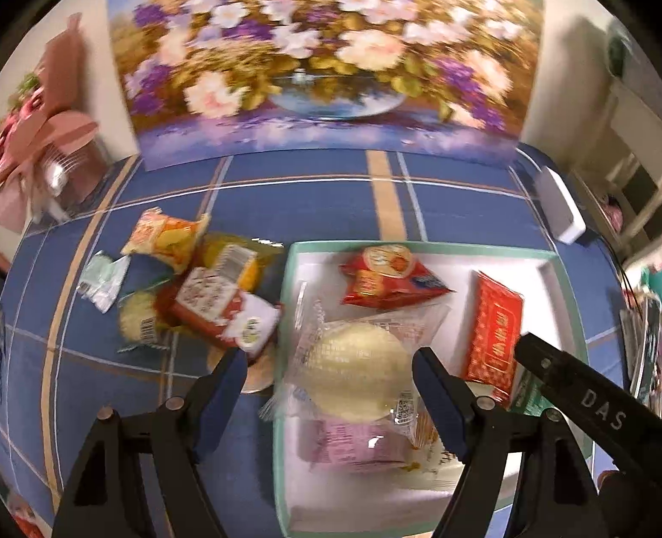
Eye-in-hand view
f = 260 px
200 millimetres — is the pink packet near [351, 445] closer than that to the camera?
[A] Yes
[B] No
A
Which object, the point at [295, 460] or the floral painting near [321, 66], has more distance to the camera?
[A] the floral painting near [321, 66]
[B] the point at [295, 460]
A
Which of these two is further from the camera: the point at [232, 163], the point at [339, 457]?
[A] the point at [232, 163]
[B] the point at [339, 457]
A
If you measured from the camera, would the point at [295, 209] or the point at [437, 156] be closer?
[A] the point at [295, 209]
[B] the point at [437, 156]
A
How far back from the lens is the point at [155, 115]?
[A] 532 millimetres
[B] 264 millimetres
B
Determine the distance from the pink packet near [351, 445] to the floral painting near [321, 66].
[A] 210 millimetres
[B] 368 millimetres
B
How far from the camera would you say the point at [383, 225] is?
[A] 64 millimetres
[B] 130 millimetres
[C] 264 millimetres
C
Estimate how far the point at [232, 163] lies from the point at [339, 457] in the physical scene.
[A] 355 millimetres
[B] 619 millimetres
A
